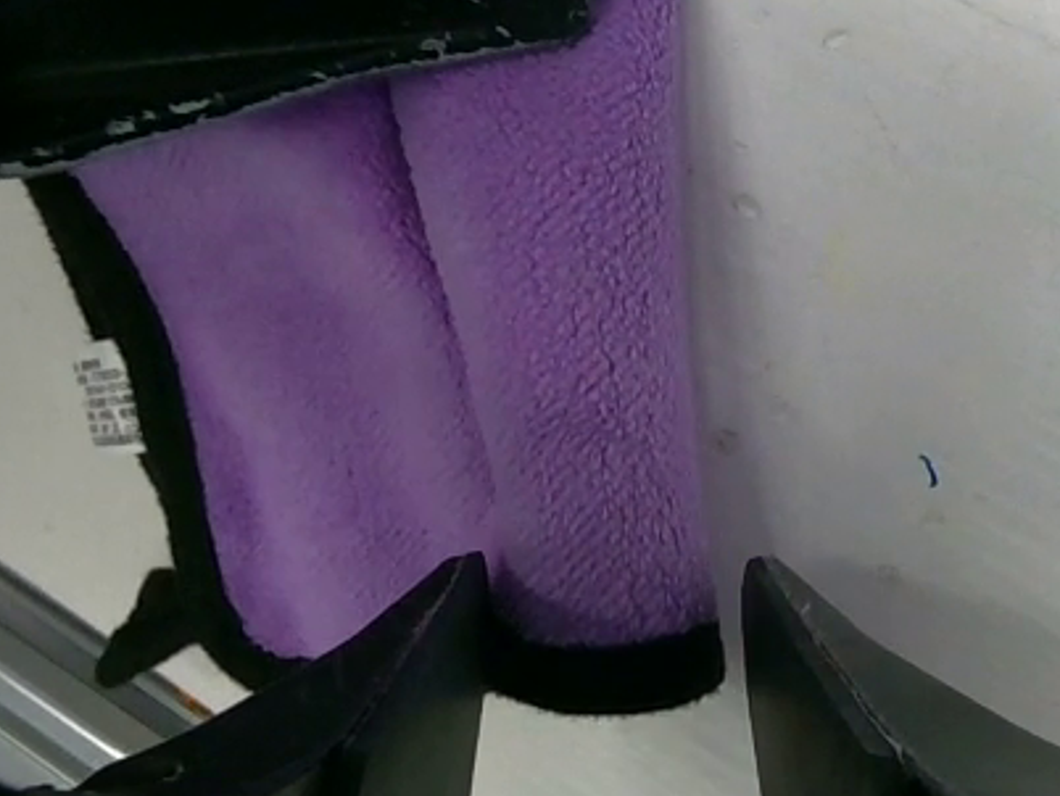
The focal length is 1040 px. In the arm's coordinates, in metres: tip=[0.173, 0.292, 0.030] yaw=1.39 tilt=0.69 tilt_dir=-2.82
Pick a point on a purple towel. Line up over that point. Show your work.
Purple towel: pixel (410, 280)
Where the gripper would land: (615, 578)
Offset right in the image ≈ -0.038 m
Offset up in the image ≈ 0.041 m
Image right, in the arm's axes = (cos(yaw), sin(yaw)) = (cos(1.39), sin(1.39)) = (0.180, 0.984)
Image up, in the arm's axes = (-sin(yaw), cos(yaw)) = (-0.984, 0.180)
Move = offset right × image right + offset up × image up = -0.038 × (0.180, 0.984) + 0.041 × (-0.984, 0.180) = (-0.047, -0.030) m
Target = tip + move = (0.173, 0.292) + (-0.047, -0.030) = (0.126, 0.262) m
Distance to move = √((-0.047)² + (-0.030)²) = 0.056 m
Lined up before moving (within 0.02 m)? 0.056 ≥ 0.02, so no
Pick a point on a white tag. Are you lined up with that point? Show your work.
White tag: pixel (101, 372)
Where the gripper would land: (615, 578)
Offset right in the image ≈ -0.118 m
Offset up in the image ≈ 0.017 m
Image right, in the arm's axes = (cos(yaw), sin(yaw)) = (cos(1.39), sin(1.39)) = (0.180, 0.984)
Image up, in the arm's axes = (-sin(yaw), cos(yaw)) = (-0.984, 0.180)
Move = offset right × image right + offset up × image up = -0.118 × (0.180, 0.984) + 0.017 × (-0.984, 0.180) = (-0.038, -0.113) m
Target = tip + move = (0.173, 0.292) + (-0.038, -0.113) = (0.135, 0.179) m
Distance to move = √((-0.038)² + (-0.113)²) = 0.119 m
Lined up (within 0.02 m)? 0.119 ≥ 0.02, so no
